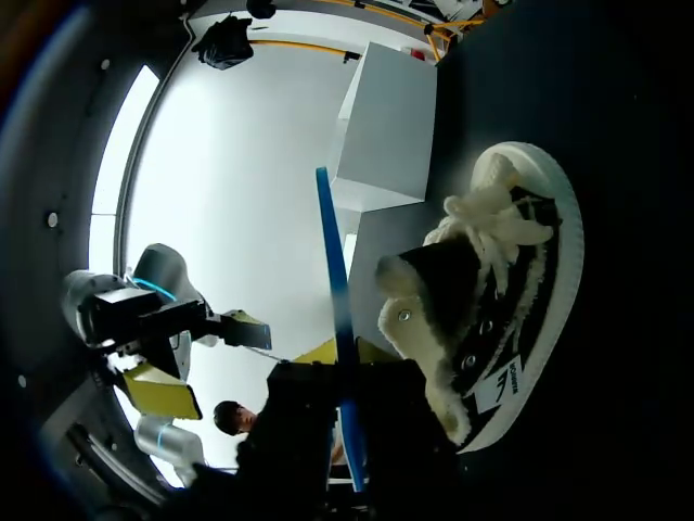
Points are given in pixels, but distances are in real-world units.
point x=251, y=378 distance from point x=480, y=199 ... 1.8 m
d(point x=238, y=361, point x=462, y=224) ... 1.7 m
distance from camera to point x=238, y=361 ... 1.4 m
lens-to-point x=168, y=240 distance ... 1.3 m
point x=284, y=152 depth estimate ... 1.4 m
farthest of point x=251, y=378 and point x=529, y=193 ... point x=251, y=378
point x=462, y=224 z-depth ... 0.1 m
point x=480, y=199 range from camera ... 0.1 m
